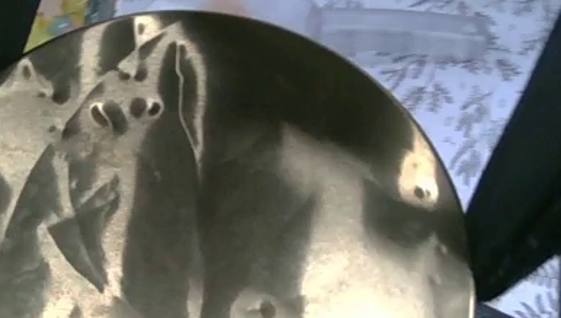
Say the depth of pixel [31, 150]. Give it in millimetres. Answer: ~88 millimeters
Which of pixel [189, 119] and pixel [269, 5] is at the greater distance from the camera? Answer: pixel [269, 5]
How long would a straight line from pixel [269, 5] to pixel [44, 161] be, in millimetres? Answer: ~400 millimeters
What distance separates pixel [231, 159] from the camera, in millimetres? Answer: ~92 millimeters
